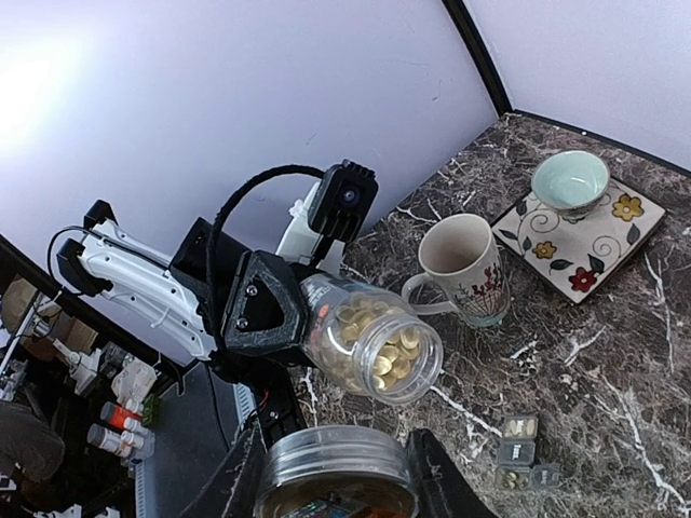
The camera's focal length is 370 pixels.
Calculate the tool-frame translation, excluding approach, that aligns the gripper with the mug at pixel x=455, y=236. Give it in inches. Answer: Move 5.8 inches to the right and 3.1 inches down.
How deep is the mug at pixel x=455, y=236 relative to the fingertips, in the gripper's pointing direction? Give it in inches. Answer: 13.8 inches or so.
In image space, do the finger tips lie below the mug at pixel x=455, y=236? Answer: Yes.
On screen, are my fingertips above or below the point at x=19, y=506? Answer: In the picture, the fingertips are above the point at x=19, y=506.
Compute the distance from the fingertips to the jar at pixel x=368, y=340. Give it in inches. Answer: It's 2.1 inches.
